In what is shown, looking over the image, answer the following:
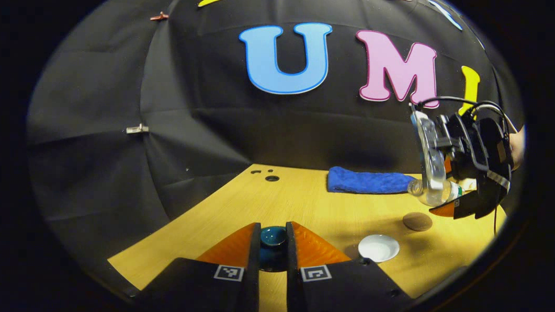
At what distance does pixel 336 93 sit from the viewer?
509 millimetres

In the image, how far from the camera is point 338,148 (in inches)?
23.98

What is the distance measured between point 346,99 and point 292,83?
0.656 ft

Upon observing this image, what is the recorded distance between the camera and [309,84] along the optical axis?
51.1 cm

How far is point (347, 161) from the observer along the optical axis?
2.051ft

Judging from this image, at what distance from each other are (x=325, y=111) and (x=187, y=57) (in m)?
0.65

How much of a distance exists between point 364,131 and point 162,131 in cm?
79.6

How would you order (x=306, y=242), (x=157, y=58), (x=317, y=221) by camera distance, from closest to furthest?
(x=306, y=242)
(x=317, y=221)
(x=157, y=58)

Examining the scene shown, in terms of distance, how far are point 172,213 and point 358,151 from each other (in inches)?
33.52

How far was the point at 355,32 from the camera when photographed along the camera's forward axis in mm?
375

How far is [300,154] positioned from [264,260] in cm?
58.7

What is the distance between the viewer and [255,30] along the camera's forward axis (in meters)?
0.44

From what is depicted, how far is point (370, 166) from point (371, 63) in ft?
1.46

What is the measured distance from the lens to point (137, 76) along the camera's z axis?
41.1cm

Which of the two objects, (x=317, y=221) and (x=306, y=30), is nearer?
(x=317, y=221)

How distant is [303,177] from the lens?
0.64 meters

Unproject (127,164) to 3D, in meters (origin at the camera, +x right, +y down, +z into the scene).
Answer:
(-0.578, 0.051, 0.448)

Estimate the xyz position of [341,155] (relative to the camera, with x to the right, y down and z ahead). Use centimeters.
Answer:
(25.1, 0.0, 62.0)

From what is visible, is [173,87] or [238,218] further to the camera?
[173,87]

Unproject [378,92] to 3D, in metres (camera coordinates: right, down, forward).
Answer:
(0.352, -0.241, 0.456)

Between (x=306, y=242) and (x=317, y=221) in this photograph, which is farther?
(x=317, y=221)

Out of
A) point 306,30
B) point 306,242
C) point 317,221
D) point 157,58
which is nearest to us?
point 306,242

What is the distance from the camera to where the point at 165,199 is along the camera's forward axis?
589 millimetres
